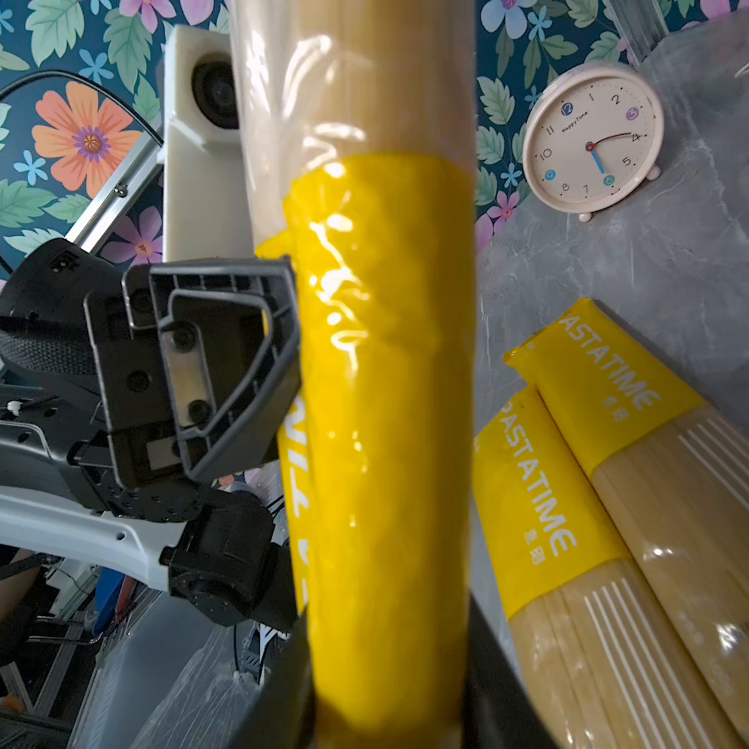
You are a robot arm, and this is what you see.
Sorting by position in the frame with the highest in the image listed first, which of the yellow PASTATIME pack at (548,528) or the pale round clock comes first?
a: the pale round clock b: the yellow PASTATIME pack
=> a: the pale round clock
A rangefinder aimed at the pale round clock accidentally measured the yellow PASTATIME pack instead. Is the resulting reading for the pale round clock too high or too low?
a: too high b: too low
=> b: too low
